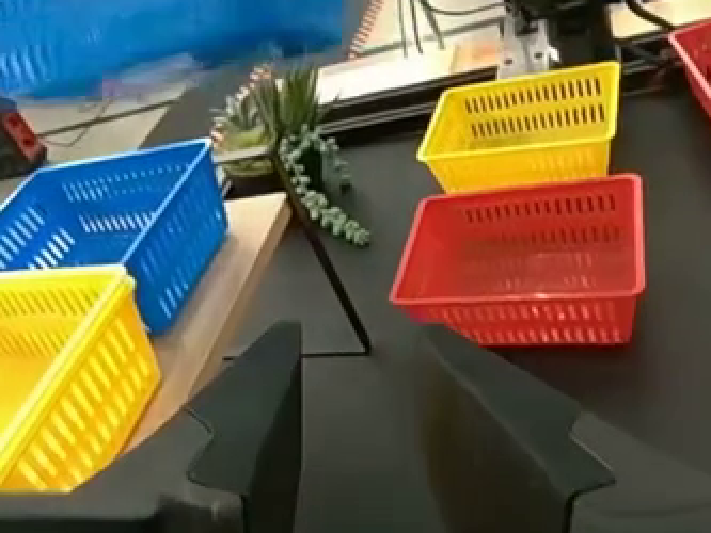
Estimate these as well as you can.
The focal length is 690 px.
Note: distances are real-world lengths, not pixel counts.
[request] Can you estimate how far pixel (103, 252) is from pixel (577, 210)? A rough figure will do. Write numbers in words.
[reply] Thirty-three centimetres.
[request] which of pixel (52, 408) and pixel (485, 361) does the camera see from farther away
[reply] Pixel (52, 408).
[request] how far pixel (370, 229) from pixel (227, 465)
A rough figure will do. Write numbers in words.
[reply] Fifty-seven centimetres.
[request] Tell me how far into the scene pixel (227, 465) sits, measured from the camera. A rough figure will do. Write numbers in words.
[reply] Six centimetres.
